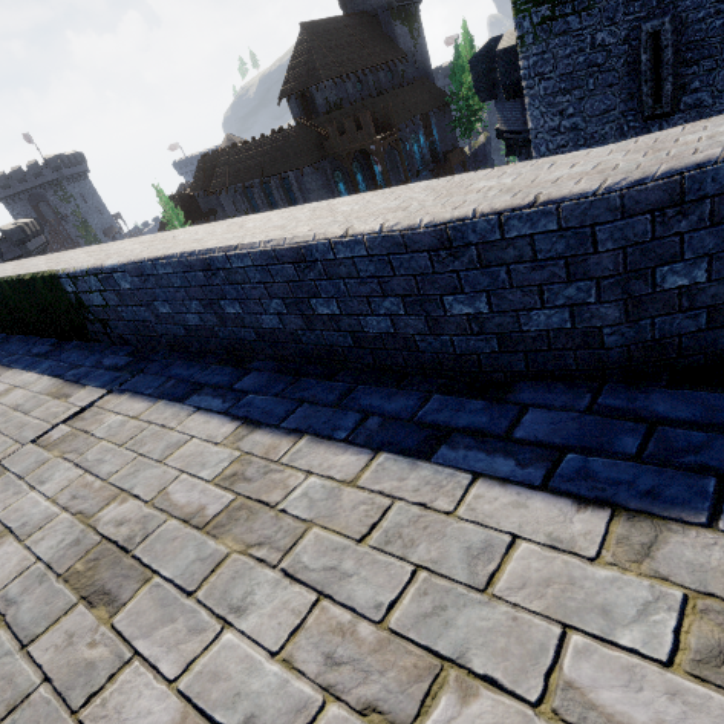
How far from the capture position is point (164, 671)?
1978 millimetres

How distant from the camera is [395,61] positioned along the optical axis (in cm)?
5852

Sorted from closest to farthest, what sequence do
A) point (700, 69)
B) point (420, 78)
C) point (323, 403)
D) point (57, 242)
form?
point (323, 403) < point (700, 69) < point (420, 78) < point (57, 242)

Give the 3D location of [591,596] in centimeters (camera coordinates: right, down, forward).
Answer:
(80, 82, 160)

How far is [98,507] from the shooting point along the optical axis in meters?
3.26

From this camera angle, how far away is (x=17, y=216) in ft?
267

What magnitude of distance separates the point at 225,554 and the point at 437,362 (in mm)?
1642

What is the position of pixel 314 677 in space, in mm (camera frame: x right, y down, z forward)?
(-168, 1151, 1734)

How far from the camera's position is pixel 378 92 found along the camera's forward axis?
55953mm

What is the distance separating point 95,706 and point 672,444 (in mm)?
2617

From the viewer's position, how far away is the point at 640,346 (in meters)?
2.43

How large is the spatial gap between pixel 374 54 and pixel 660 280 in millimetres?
64176

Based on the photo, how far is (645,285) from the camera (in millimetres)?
2277

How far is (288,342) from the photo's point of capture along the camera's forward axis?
4.02 metres

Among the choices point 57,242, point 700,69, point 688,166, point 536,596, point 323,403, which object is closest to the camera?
point 536,596

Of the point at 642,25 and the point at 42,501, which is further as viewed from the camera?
the point at 642,25

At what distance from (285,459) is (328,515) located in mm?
640

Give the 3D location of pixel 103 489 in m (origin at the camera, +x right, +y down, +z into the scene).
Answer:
(-1.75, 0.88, 3.44)

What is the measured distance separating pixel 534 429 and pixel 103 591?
236 cm

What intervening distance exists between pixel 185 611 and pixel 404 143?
60.7 m

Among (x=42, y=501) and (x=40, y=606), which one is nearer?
(x=40, y=606)

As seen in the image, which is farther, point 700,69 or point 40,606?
point 700,69

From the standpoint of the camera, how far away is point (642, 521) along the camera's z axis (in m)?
1.80
